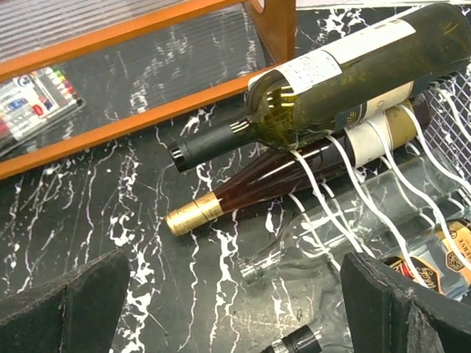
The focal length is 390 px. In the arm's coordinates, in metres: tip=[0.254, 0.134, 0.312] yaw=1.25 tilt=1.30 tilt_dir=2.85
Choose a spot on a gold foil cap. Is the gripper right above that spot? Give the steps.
Gold foil cap: pixel (189, 217)
Spot straight below the gripper: (271, 341)
Gap right in the image ≈ -0.088 m
Gap up in the image ≈ 0.134 m
Image right, in the arm's axes = (cos(yaw), sin(yaw)) = (cos(1.25), sin(1.25)) = (0.315, 0.949)
Image up, in the arm's axes = (-sin(yaw), cos(yaw)) = (-0.949, 0.315)
Move = gap right · image right + gap up · image up = -0.088 · (0.315, 0.949) + 0.134 · (-0.949, 0.315) = (-0.155, -0.041) m
Goal = tip + move = (0.254, 0.134) + (-0.155, -0.041) = (0.099, 0.093) m
Distance to move = √((-0.155)² + (-0.041)²) = 0.160 m
Lined up (within 0.02 m)? 0.160 ≥ 0.02, so no
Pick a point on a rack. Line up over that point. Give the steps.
Rack: pixel (112, 17)
Spot straight below the gripper: (271, 341)
Gap right in the image ≈ -0.157 m
Gap up in the image ≈ 0.325 m
Image right, in the arm's axes = (cos(yaw), sin(yaw)) = (cos(1.25), sin(1.25)) = (0.315, 0.949)
Image up, in the arm's axes = (-sin(yaw), cos(yaw)) = (-0.949, 0.315)
Move = gap right · image right + gap up · image up = -0.157 · (0.315, 0.949) + 0.325 · (-0.949, 0.315) = (-0.358, -0.047) m
Goal = tip + move = (0.254, 0.134) + (-0.358, -0.047) = (-0.104, 0.087) m
Distance to move = √((-0.358)² + (-0.047)²) = 0.361 m
Lined up before moving (within 0.02 m)? 0.361 ≥ 0.02, so no
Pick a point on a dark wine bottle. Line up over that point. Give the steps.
Dark wine bottle: pixel (387, 61)
Spot straight below the gripper: (271, 341)
Gap right in the image ≈ 0.113 m
Gap up in the image ≈ 0.212 m
Image right, in the arm's axes = (cos(yaw), sin(yaw)) = (cos(1.25), sin(1.25)) = (0.315, 0.949)
Image up, in the arm's axes = (-sin(yaw), cos(yaw)) = (-0.949, 0.315)
Move = gap right · image right + gap up · image up = 0.113 · (0.315, 0.949) + 0.212 · (-0.949, 0.315) = (-0.166, 0.174) m
Goal = tip + move = (0.254, 0.134) + (-0.166, 0.174) = (0.088, 0.308) m
Distance to move = √((-0.166)² + 0.174²) = 0.240 m
Lined up before moving (within 0.02 m)? 0.240 ≥ 0.02, so no
